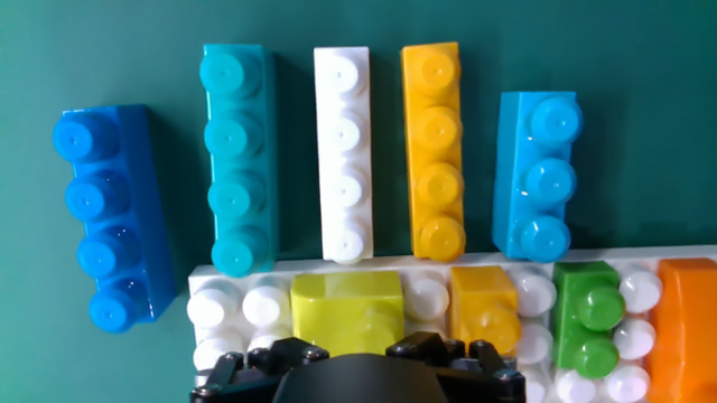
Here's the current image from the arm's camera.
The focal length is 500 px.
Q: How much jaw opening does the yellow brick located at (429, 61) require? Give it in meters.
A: 0.032 meters
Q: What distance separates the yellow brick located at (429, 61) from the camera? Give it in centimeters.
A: 27.3 centimeters
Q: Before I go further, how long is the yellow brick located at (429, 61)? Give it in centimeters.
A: 12.1 centimeters
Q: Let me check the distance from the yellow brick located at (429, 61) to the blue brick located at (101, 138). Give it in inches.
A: 7.0 inches
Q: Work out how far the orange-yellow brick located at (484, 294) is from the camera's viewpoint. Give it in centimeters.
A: 27.6 centimeters
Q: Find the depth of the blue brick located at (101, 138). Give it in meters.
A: 0.263 meters
